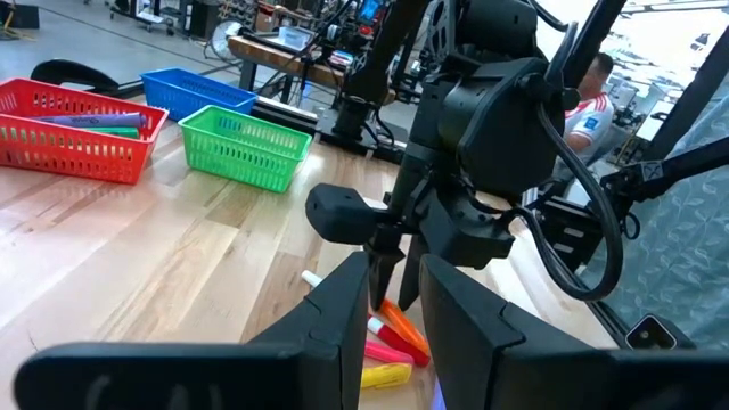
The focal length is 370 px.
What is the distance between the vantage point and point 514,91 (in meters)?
0.205

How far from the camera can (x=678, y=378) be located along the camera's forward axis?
0.117 feet

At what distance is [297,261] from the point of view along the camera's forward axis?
0.374 meters

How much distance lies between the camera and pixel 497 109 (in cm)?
20.4

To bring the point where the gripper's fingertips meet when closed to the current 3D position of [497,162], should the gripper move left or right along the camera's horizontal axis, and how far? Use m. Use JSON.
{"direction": "right", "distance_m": 0.065}

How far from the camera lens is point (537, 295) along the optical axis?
46.4 cm

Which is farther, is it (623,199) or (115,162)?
(623,199)

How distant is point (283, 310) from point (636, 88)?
132.71 inches

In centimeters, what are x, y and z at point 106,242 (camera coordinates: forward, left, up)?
(31.1, 22.2, -2.7)

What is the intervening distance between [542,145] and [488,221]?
77mm

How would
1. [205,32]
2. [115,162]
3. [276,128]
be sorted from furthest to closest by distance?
[205,32], [276,128], [115,162]

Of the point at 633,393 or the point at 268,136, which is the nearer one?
the point at 633,393

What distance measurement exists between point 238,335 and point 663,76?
3419 mm

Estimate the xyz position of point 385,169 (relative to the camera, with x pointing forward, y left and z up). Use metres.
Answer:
(0.707, -0.035, 0.078)

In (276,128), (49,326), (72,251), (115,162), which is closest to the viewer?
(49,326)

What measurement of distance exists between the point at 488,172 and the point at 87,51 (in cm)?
343.7

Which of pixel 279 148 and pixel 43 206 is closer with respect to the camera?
pixel 43 206

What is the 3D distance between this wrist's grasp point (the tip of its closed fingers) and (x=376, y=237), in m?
0.194

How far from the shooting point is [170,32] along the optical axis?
153.83 inches

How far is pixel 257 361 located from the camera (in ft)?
0.113

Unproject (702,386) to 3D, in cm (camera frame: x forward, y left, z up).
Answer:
(3.6, -3.3, -1.7)

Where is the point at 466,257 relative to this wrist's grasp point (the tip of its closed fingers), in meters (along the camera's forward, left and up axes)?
(0.153, -0.060, -0.015)

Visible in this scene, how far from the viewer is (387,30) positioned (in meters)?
0.559

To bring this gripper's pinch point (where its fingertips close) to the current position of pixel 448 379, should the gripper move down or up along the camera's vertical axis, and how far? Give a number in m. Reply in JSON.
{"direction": "down", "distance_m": 0.020}

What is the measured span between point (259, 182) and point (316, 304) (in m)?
0.426

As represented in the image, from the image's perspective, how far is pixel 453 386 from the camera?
0.253 ft

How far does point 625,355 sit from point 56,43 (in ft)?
11.919
